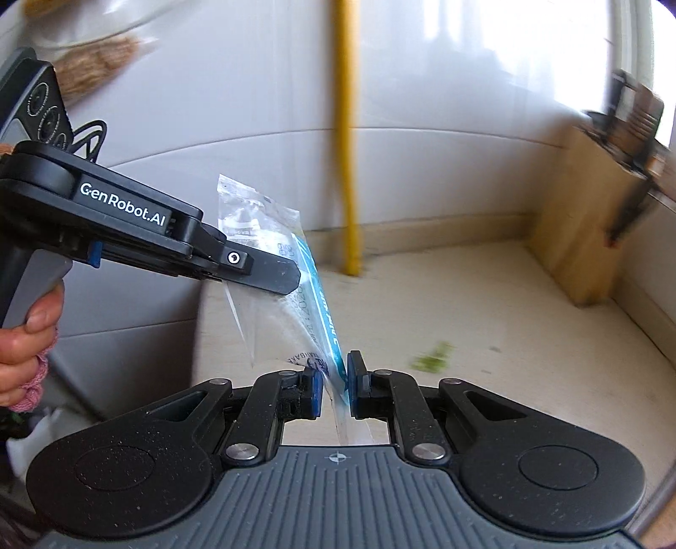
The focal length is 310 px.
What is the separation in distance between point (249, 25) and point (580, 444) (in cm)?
38.6

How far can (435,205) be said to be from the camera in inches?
16.64

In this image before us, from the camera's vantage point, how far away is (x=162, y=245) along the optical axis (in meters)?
0.10

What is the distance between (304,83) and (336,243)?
0.20 meters

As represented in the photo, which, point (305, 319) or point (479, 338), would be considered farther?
point (479, 338)

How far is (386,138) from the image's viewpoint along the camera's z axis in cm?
35.1

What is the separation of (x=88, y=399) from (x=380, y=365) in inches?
24.11

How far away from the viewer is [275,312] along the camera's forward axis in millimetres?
142

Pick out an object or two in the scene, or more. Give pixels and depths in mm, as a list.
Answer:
- wrapper (271, 228): 162 mm
- counter (486, 304): 350 mm
- wooden knife block (583, 237): 317 mm
- yellow pipe (349, 169): 346 mm

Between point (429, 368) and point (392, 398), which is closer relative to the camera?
point (392, 398)

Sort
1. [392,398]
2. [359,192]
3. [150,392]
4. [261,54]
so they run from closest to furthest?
[392,398]
[261,54]
[359,192]
[150,392]

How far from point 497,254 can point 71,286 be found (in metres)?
0.64

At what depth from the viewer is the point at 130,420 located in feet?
0.20

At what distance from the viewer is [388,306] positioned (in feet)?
1.15

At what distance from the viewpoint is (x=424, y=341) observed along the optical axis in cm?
30.8

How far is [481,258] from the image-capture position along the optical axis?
426 mm

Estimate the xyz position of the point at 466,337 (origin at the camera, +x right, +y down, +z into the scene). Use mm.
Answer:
(134, 49, 312)

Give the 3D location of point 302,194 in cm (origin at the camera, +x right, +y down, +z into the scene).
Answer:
(-4.1, -11.4, 37.3)
